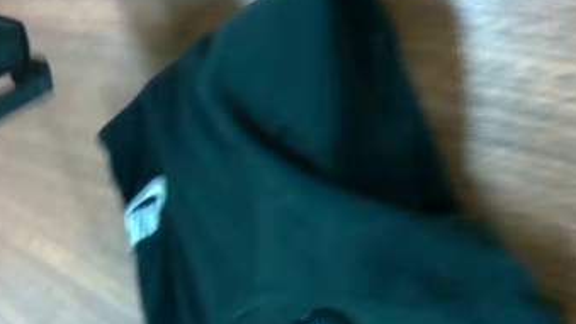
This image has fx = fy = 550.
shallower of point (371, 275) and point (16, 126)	Point (371, 275).
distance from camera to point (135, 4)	28.0 cm.
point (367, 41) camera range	18.8 cm.
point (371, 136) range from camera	18.3 cm.
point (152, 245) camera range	24.9 cm.
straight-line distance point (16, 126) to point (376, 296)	29.4 cm.
